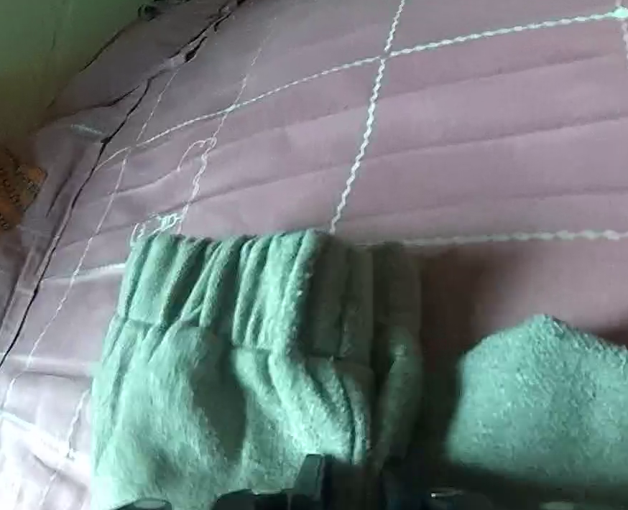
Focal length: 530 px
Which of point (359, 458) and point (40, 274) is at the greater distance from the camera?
Point (40, 274)
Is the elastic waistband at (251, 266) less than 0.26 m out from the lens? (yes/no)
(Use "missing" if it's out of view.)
Yes
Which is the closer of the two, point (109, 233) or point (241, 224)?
Point (241, 224)
